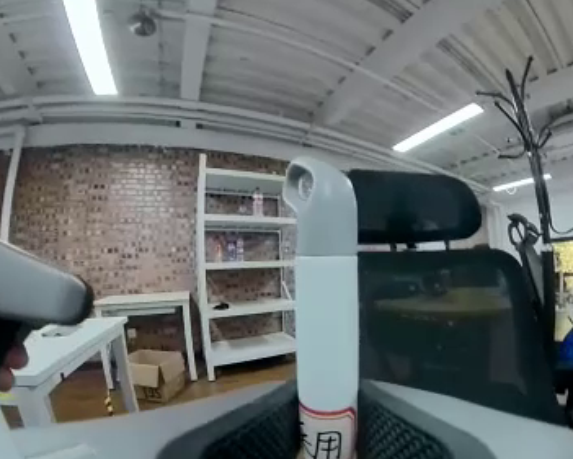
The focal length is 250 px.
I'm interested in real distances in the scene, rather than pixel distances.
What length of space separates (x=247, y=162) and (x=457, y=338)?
2.919 m

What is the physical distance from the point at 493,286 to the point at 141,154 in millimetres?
3086

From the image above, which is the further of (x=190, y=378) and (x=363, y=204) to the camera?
(x=190, y=378)

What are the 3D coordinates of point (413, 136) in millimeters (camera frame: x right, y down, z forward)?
(1358, -1067, 2430)

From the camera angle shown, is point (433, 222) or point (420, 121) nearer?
point (433, 222)

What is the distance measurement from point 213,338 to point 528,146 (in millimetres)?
2867

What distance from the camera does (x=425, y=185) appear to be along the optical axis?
0.472 meters

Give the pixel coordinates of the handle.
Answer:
(327, 340)

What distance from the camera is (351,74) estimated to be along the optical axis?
231.2 centimetres

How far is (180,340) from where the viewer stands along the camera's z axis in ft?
7.786

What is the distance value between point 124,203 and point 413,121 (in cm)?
365.0

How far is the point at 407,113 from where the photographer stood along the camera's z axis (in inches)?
113.66

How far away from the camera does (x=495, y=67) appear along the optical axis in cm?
180.6

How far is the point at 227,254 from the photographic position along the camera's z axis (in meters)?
2.233

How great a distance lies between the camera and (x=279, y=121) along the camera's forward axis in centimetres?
261.4

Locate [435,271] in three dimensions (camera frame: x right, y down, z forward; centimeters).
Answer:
(27.1, 7.4, 39.4)

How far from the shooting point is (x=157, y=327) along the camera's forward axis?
2.321 meters

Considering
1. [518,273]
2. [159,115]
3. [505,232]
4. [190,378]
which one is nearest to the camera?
[518,273]
